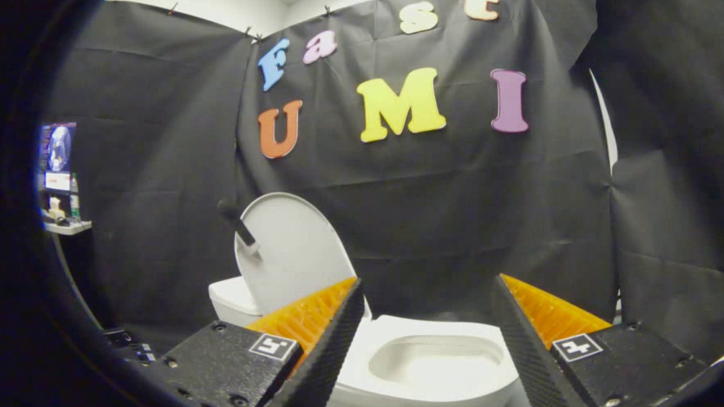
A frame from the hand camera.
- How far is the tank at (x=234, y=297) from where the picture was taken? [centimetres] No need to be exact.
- About 52 centimetres from the camera.
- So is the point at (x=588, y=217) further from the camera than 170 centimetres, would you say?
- No
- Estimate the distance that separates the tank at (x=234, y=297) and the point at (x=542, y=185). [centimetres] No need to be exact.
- About 112 centimetres apart.
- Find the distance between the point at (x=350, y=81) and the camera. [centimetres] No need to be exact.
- The depth is 120 centimetres.
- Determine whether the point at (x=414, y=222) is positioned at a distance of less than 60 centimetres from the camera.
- No
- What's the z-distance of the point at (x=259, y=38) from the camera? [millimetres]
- I'd say 1498 millimetres.
